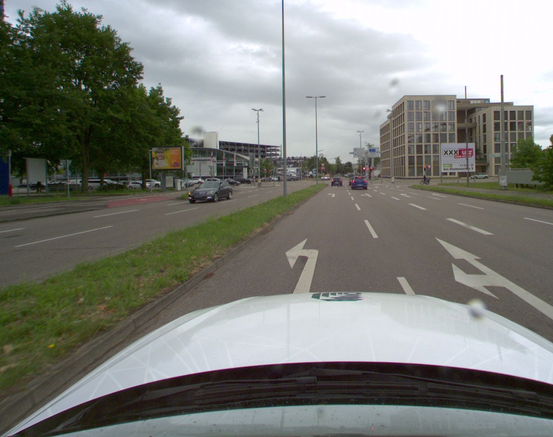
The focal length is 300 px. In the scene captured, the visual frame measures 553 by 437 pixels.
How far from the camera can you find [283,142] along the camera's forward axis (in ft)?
56.2

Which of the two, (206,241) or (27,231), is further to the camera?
(27,231)

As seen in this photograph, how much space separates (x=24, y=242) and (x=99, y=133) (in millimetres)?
37270

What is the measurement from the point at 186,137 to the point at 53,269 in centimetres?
5164

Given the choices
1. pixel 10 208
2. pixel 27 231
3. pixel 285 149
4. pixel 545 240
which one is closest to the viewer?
pixel 545 240

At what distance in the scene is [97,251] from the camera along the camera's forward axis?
710 centimetres

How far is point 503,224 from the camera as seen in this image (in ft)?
27.5

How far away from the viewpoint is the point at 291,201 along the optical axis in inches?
596

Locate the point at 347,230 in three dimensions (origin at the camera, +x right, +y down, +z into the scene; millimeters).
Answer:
(2020, 326, 8444)

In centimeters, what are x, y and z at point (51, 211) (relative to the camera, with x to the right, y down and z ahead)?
(-1200, -55, 1940)

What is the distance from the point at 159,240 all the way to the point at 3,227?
32.9 ft

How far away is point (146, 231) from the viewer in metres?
9.73

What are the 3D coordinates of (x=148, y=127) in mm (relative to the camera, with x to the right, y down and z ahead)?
(-14883, -10974, 38915)

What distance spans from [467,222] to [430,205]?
5.88 metres

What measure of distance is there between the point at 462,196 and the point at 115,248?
21218mm

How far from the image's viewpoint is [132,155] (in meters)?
37.3

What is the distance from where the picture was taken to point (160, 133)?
43.7 m

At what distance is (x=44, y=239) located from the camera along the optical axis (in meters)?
9.50

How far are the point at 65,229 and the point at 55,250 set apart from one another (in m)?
4.25

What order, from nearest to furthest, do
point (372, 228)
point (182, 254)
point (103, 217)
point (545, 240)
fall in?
1. point (182, 254)
2. point (545, 240)
3. point (372, 228)
4. point (103, 217)

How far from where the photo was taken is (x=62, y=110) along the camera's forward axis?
27.9 metres

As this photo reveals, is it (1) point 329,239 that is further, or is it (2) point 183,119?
(2) point 183,119
